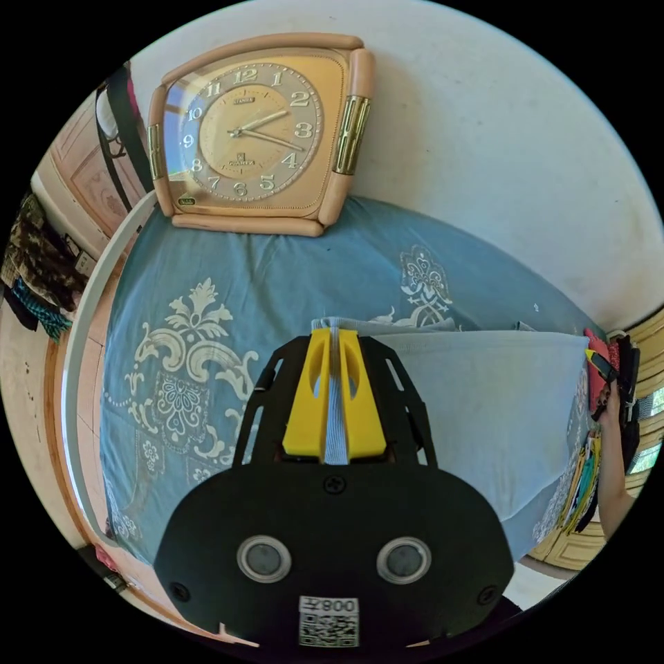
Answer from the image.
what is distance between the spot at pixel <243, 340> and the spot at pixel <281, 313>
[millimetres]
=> roughly 63 millimetres
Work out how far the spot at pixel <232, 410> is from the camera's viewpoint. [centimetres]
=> roughly 21.9 centimetres
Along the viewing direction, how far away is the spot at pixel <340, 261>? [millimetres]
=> roughly 286 millimetres
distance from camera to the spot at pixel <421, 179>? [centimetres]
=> roughly 27.1 centimetres
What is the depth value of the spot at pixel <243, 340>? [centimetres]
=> roughly 24.3 centimetres
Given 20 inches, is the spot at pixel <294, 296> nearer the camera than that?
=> yep
